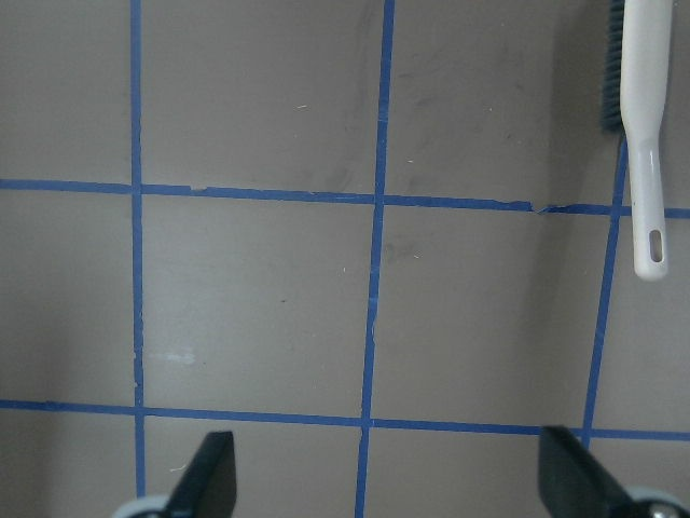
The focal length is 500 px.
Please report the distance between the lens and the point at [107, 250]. about 51.4 cm
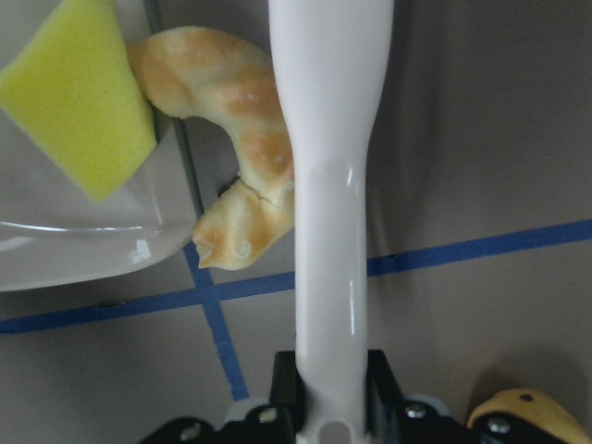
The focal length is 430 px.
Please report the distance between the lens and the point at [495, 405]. about 20.9 cm
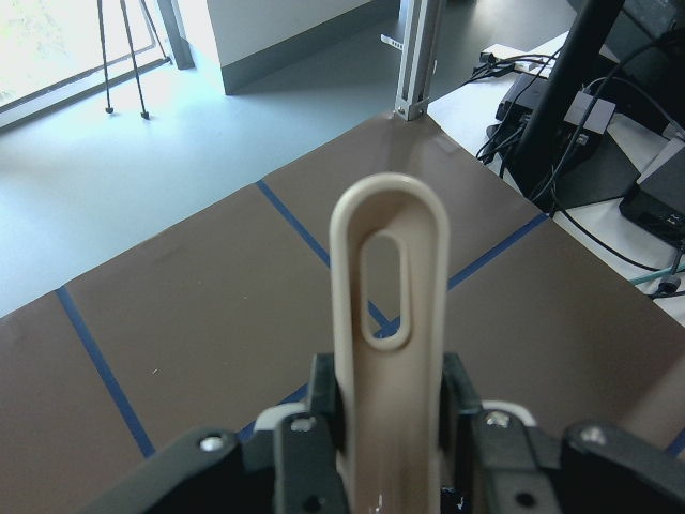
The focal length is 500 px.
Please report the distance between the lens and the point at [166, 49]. about 191.4 cm
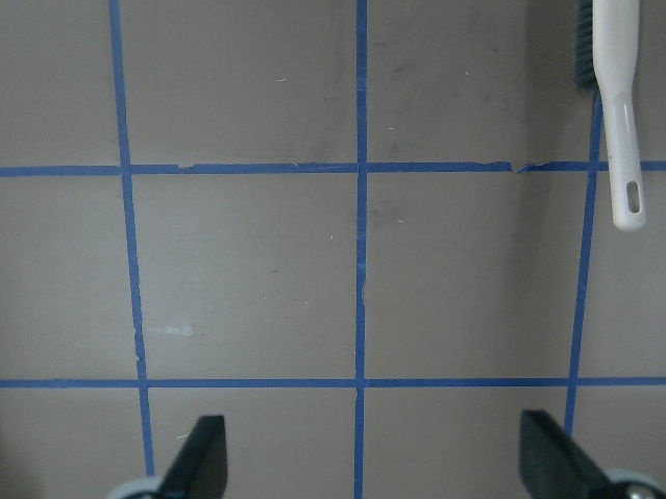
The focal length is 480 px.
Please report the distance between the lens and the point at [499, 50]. about 47.5 cm
